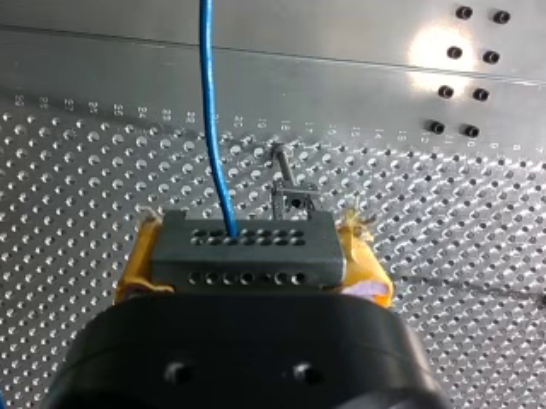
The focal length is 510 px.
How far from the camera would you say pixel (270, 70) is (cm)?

~41.4 cm.

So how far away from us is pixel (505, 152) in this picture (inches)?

~17.8 in.

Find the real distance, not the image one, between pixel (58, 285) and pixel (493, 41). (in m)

~0.431 m.

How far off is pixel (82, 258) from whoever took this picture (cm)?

~46.3 cm.

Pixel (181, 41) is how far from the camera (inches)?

~15.8 in.

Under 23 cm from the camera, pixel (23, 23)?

No.

